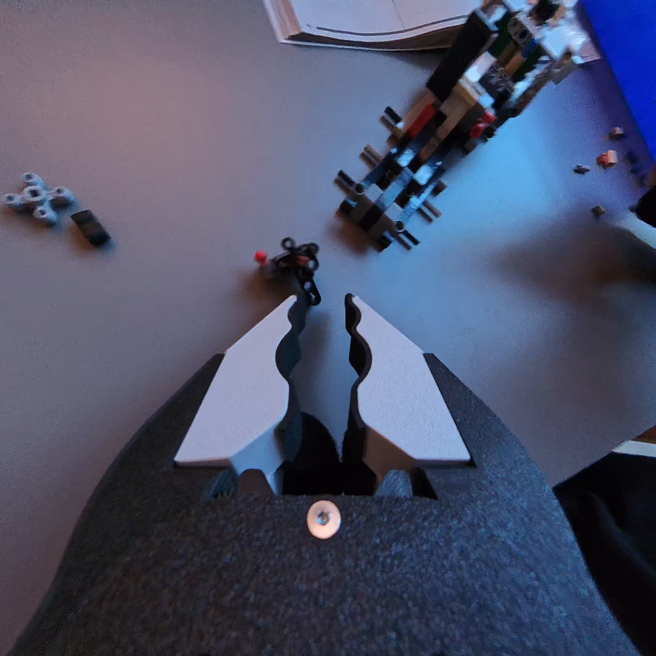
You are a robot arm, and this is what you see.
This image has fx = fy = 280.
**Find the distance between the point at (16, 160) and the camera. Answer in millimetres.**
approximately 128 mm

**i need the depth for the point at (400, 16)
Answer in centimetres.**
approximately 21.8 cm

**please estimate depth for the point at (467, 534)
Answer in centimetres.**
approximately 4.8 cm

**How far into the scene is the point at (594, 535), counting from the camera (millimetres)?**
approximately 213 mm

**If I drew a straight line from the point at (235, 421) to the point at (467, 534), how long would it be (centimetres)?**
approximately 5.5 cm

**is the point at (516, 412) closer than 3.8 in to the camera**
no

